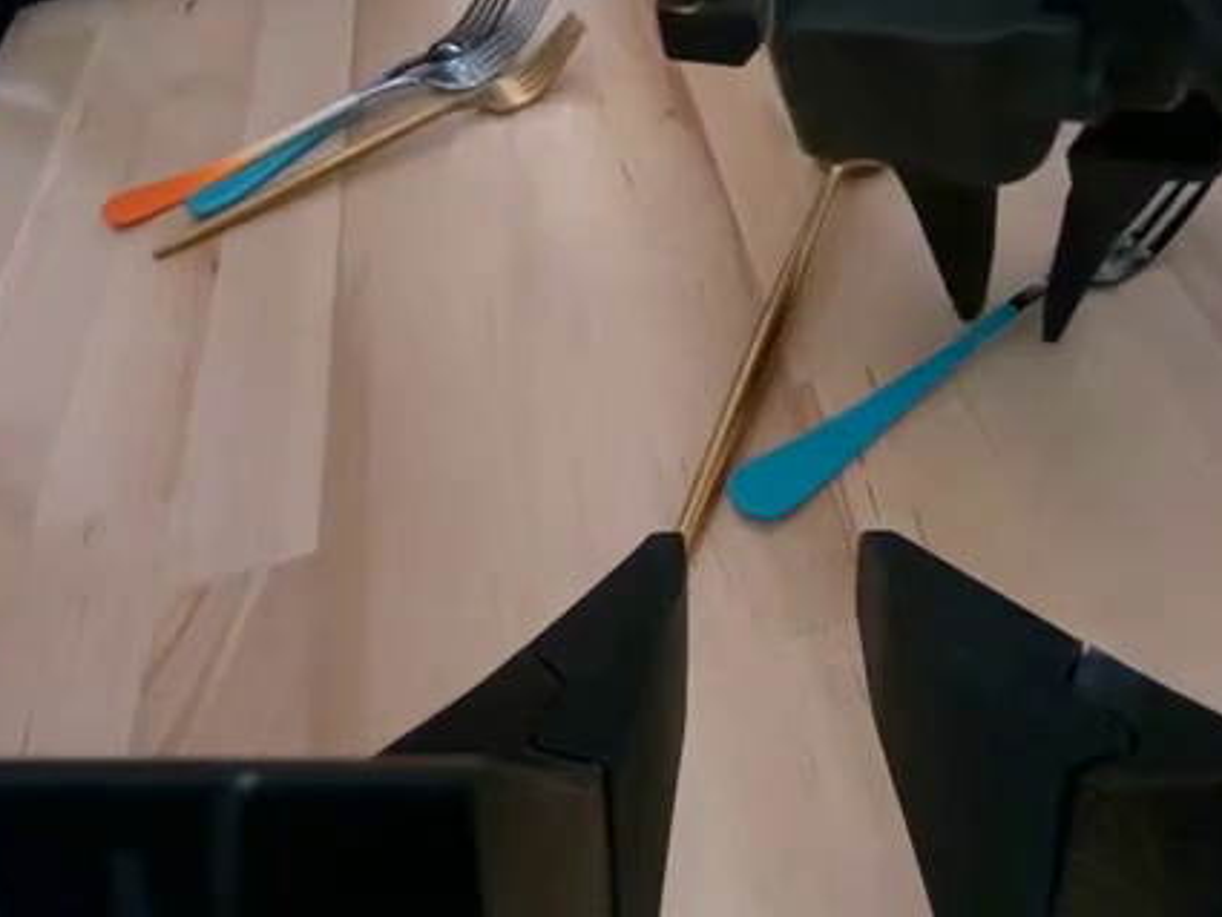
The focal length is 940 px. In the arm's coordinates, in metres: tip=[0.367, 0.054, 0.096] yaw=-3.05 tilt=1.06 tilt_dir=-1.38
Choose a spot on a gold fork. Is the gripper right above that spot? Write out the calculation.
Gold fork: pixel (754, 355)
Where the gripper would land: (839, 825)
Gap right in the picture ≈ -0.013 m
Gap up in the picture ≈ 0.126 m
Picture right, in the arm's axes = (cos(yaw), sin(yaw)) = (cos(-3.05), sin(-3.05)) = (-0.996, -0.091)
Picture up, in the arm's axes = (-sin(yaw), cos(yaw)) = (0.091, -0.996)
Move = gap right · picture right + gap up · picture up = -0.013 · (-0.996, -0.091) + 0.126 · (0.091, -0.996) = (0.024, -0.124) m
New position = tip + move = (0.367, 0.054) + (0.024, -0.124) = (0.391, -0.070) m
Distance to move = √(0.024² + (-0.124)²) = 0.126 m
Lined up (within 0.02 m)? 0.126 ≥ 0.02, so no
